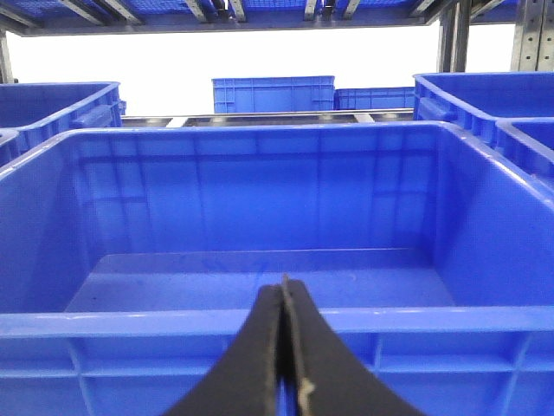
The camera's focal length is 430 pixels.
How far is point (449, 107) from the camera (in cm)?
59.2
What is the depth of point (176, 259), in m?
0.522
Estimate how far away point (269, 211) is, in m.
0.510
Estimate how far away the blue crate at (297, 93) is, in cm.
149.8
